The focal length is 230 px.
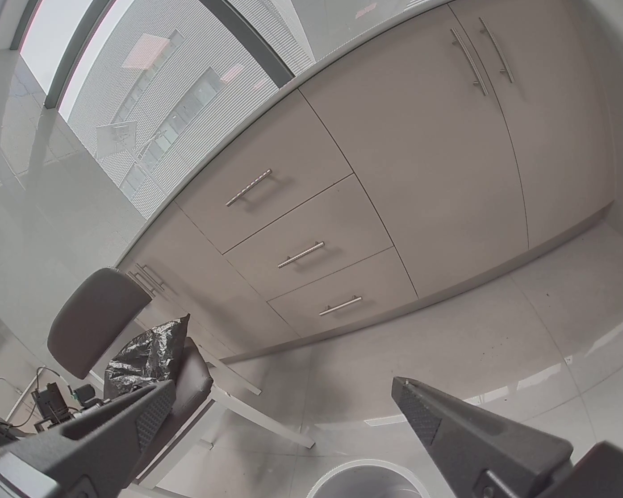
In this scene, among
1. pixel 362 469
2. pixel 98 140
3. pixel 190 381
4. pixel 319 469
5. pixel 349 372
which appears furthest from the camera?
pixel 98 140

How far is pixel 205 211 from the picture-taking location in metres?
0.602

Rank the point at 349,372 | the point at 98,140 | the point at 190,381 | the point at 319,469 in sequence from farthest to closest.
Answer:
1. the point at 98,140
2. the point at 349,372
3. the point at 319,469
4. the point at 190,381

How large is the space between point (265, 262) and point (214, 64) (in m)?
0.850

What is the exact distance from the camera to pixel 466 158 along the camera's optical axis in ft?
1.532

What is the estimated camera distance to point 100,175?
106.1cm

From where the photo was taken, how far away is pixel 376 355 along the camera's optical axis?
0.744m

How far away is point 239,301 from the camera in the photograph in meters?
0.784

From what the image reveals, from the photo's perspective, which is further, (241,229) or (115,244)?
(115,244)

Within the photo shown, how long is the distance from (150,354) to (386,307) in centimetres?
70.6

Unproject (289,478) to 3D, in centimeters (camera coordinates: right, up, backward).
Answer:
(-4.2, -69.1, -50.6)

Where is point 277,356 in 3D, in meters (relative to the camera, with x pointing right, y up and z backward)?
(-0.153, -0.504, -1.011)

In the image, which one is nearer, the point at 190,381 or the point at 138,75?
the point at 190,381

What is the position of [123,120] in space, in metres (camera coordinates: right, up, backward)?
(-0.954, 0.709, -0.891)

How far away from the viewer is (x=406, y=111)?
17.14 inches

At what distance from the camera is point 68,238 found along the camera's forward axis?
0.781 metres

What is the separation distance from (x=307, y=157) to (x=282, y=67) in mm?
533

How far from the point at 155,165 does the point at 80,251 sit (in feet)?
1.985

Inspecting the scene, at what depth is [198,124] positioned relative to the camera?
90.9 centimetres

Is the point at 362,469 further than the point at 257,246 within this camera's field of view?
No

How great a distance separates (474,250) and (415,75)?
46.1 centimetres

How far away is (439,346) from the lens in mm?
641

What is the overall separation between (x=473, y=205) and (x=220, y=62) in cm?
102.2
